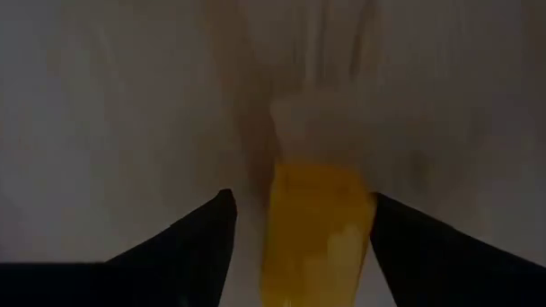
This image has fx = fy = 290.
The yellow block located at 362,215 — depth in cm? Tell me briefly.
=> Roughly 8.5 cm.
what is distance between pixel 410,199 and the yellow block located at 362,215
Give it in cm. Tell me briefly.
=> Around 3.9 cm, point to point.
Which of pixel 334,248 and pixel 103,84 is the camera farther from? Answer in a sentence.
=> My answer is pixel 103,84.
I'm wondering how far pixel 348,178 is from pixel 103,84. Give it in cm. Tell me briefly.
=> Estimated: 9.8 cm.
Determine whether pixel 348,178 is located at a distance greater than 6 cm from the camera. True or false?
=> true
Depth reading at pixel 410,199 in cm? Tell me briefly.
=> 11.2 cm or so.
